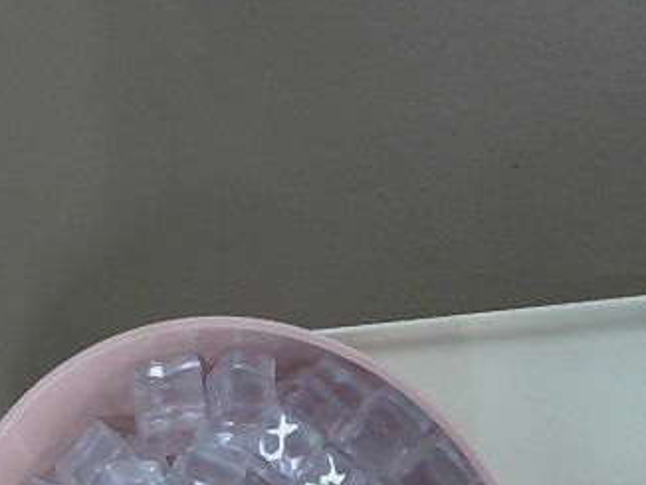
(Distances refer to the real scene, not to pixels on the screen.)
### How much distance lies between the spot at [187, 367] and the spot at [498, 478], point to point?
Straight line: 13 centimeters.

### Need depth of the spot at [635, 36] from the camera.
36 centimeters or so.

### Need depth of the spot at [430, 327] from the camera.
It's roughly 37 centimeters from the lens.

### Please tell me the depth of the spot at [187, 367] as seen from the camera.
That's 32 centimeters.

### What's the straight distance from the spot at [143, 260] over to the spot at [2, 315]?
7 centimeters

